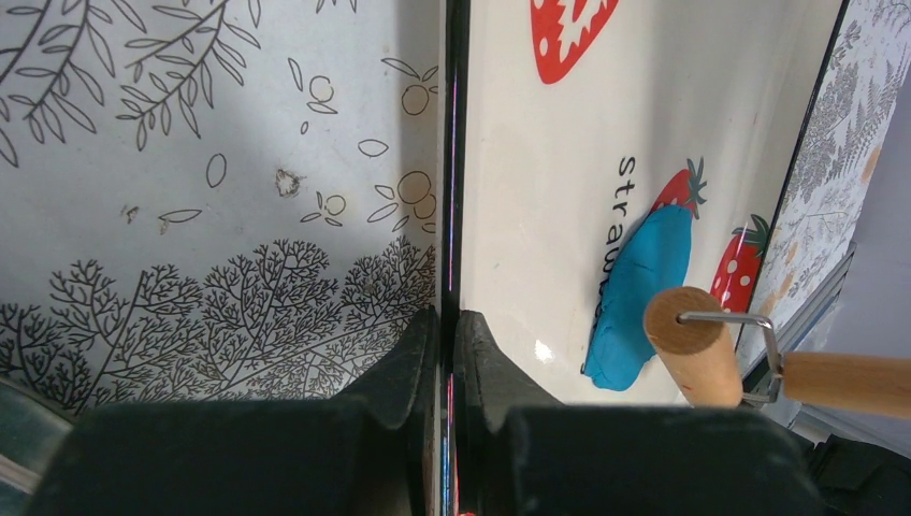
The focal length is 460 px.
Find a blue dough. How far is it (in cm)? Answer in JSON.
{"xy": [653, 258], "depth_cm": 22.5}
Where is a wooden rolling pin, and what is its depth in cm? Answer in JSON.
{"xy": [849, 382], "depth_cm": 18.1}
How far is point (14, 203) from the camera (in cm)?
8.2
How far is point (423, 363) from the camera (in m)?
0.10
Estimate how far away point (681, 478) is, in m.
0.03
